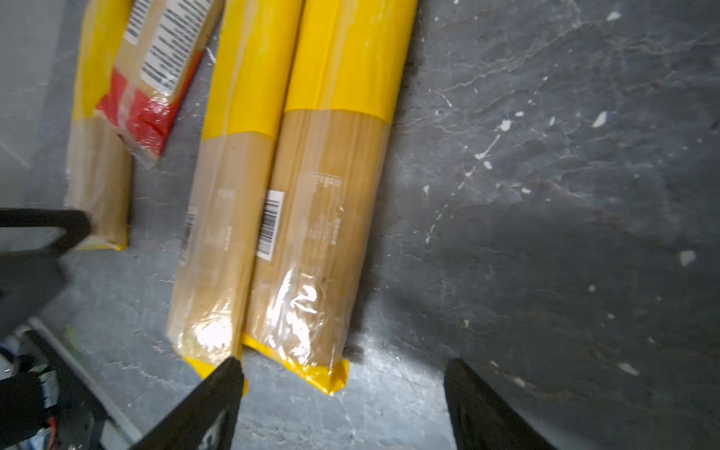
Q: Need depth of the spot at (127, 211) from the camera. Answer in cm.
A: 26.0
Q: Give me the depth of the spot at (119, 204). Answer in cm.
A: 25.4
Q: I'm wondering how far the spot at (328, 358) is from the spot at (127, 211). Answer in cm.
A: 26.2
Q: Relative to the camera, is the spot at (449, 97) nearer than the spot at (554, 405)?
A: Nope.
